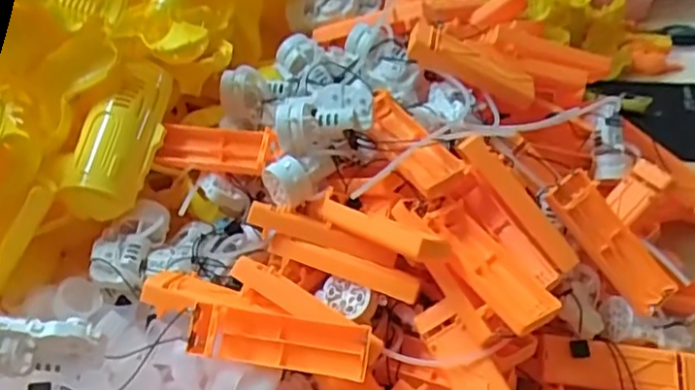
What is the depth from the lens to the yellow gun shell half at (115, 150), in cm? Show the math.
Edges: (151, 62), (87, 218)
True span parallel to the image plane ~ 12.9 cm
Span in the image = sqrt((151 - 87)**2 + (218 - 62)**2) = 169 px
Focal length ~ 640 px
Distance = focal length * true span / span in the image = 640 * 12.9 / 169 = 48.9 cm
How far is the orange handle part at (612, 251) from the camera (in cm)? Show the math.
Edges: (560, 181), (660, 304)
True span parallel to the image plane ~ 11.4 cm
Span in the image = sqrt((660 - 560)**2 + (304 - 181)**2) = 159 px
Distance = focal length * true span / span in the image = 640 * 11.4 / 159 = 45.9 cm
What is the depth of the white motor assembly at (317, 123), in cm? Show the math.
Edges: (274, 129), (373, 97)
True span parallel to the image plane ~ 7.5 cm
Span in the image = sqrt((373 - 274)**2 + (129 - 97)**2) = 104 px
Distance = focal length * true span / span in the image = 640 * 7.5 / 104 = 46.2 cm
